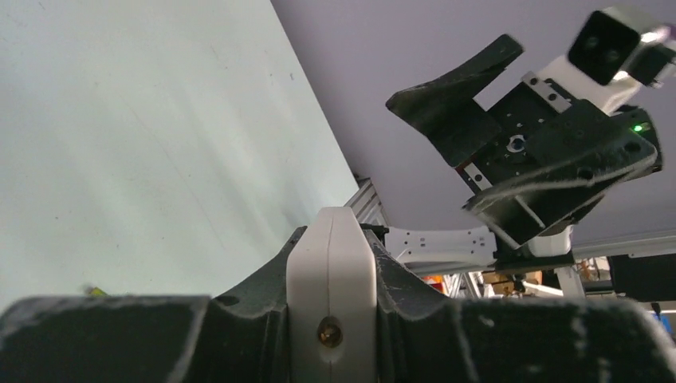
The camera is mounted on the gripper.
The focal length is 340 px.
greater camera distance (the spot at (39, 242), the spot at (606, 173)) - the spot at (39, 242)
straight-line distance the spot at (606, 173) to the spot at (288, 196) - 53cm
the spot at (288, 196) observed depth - 67cm
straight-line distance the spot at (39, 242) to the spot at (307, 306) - 41cm
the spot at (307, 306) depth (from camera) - 7cm
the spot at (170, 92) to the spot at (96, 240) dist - 24cm
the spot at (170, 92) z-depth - 51cm
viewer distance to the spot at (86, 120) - 41cm
